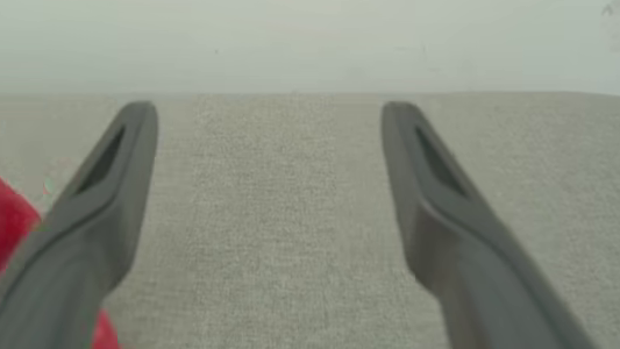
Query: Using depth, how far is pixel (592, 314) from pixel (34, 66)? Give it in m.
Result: 0.595 m
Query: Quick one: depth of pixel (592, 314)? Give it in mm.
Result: 301 mm
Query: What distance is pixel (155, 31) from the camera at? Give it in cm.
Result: 60.5 cm
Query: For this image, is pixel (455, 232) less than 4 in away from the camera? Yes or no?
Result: yes
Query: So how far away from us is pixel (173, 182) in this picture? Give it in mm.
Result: 365 mm
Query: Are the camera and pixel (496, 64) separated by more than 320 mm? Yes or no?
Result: yes
